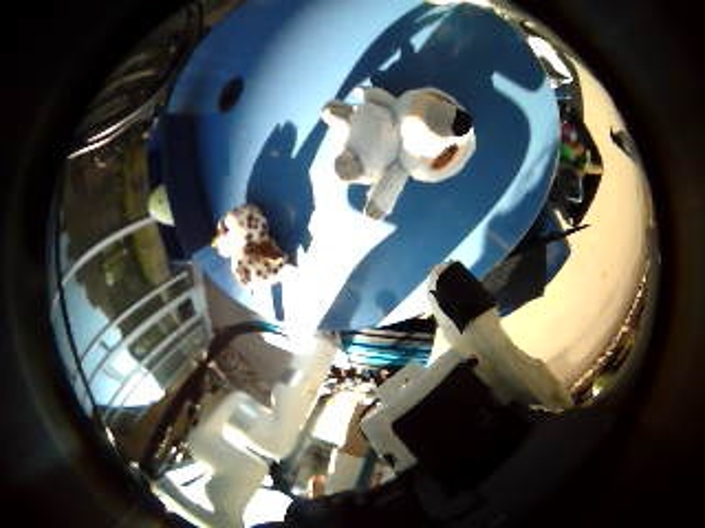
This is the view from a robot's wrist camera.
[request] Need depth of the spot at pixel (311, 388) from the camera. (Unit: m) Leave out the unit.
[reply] 0.310
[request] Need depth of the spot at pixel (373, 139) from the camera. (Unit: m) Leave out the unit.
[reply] 0.120
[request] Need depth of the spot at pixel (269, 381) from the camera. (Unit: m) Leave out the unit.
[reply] 3.462
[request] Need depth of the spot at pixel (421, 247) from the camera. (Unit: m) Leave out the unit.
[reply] 0.212
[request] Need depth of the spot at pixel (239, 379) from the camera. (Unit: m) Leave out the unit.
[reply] 3.809
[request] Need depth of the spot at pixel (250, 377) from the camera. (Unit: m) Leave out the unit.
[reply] 3.769
